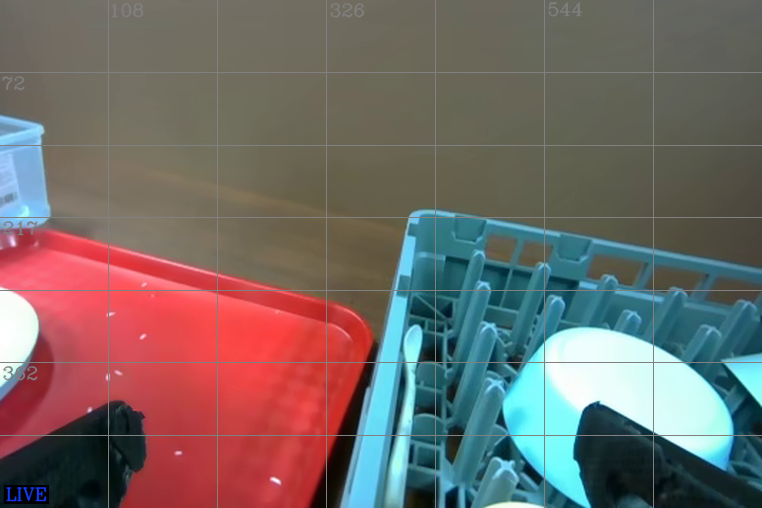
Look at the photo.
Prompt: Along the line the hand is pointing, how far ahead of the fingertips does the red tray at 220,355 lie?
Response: 22.7 cm.

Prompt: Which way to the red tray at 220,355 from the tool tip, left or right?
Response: Left.

